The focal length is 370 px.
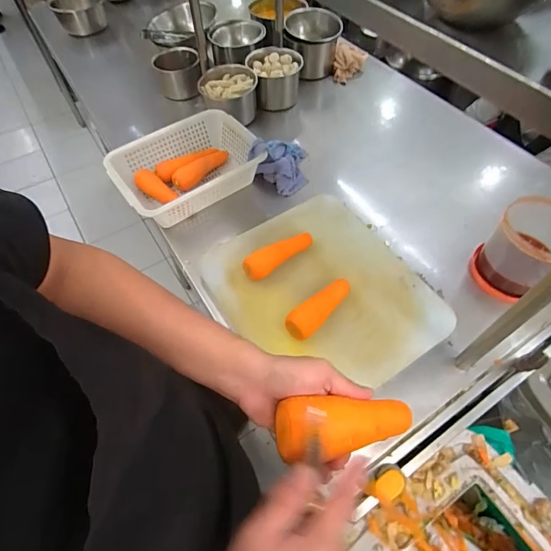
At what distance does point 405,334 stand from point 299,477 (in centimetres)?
42.5

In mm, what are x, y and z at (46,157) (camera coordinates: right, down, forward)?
(-1418, -737, 2296)

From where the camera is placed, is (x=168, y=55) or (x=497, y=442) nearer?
(x=497, y=442)

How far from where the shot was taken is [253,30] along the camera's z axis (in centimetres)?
111.5

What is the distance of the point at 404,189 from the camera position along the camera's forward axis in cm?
85.5

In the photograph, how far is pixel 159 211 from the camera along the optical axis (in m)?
0.732

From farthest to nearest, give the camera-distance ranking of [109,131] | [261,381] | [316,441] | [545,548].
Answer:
1. [109,131]
2. [545,548]
3. [261,381]
4. [316,441]

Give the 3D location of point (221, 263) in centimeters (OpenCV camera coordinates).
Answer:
(-11.0, -2.6, 76.8)

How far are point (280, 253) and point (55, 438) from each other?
0.502 metres

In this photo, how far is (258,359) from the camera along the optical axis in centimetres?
37.9

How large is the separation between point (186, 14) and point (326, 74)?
50.4 cm

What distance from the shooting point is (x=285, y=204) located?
2.841ft

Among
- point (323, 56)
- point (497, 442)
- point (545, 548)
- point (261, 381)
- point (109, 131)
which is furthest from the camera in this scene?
point (109, 131)

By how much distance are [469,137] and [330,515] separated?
110.6cm

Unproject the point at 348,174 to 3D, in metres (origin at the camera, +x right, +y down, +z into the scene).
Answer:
(0.179, -0.246, 0.895)

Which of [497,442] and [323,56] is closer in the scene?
[497,442]

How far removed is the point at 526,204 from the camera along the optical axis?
2.150 feet

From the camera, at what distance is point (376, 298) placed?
699 mm

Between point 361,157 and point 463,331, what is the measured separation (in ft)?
1.555

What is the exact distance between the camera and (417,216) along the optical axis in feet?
2.683

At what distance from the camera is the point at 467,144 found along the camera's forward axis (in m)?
1.065

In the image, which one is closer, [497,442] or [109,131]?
[497,442]

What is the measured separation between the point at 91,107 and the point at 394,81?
1.201 metres
